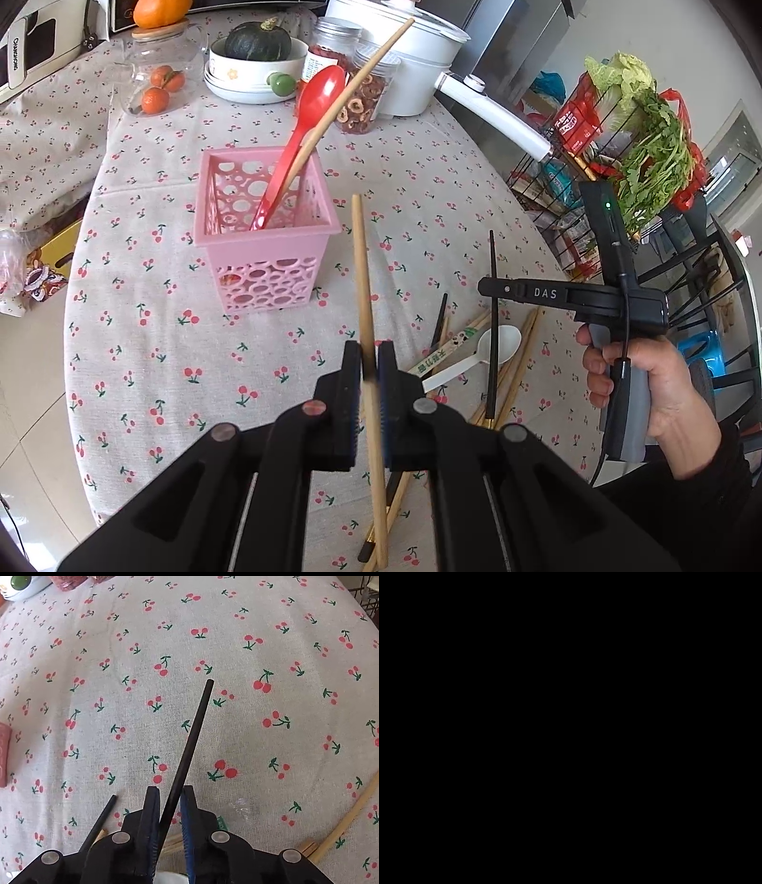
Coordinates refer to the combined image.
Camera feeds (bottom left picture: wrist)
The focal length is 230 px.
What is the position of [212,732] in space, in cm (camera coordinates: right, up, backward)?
(1.4, -0.2, -14.6)

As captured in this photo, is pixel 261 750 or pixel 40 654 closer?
pixel 261 750

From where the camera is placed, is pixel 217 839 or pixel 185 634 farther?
pixel 185 634

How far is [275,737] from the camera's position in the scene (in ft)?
0.447

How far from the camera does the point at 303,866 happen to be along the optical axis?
0.063 metres

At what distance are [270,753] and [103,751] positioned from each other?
4.50 inches

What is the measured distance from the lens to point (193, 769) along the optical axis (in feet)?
0.464

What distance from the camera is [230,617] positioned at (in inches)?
6.79

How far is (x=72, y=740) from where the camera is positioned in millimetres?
168

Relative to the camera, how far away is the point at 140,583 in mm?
213

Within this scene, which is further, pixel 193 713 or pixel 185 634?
pixel 185 634

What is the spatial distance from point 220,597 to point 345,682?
12.5 cm

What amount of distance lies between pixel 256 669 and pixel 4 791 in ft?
0.825

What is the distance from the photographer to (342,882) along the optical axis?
3.70 inches

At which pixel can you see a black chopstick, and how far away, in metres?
(194, 725), 0.142 metres

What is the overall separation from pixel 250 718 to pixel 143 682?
8.2cm

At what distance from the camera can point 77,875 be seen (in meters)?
0.062

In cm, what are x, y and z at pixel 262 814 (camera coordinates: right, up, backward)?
(4.3, -4.8, -12.4)
